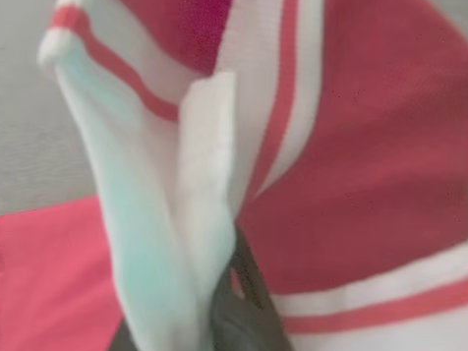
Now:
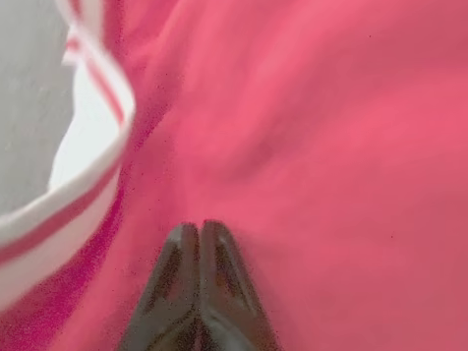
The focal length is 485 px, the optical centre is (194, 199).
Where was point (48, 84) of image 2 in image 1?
out of view
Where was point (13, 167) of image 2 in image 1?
out of view
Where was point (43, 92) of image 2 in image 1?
out of view
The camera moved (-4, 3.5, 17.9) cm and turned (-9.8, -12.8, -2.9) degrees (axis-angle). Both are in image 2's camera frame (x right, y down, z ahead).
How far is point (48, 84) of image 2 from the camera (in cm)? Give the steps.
Same point in image 1: out of view, so can't triangulate
Depth by eye ~ 21.0 cm
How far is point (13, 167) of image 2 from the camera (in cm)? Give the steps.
Same point in image 1: out of view, so can't triangulate
Depth by eye ~ 22.4 cm
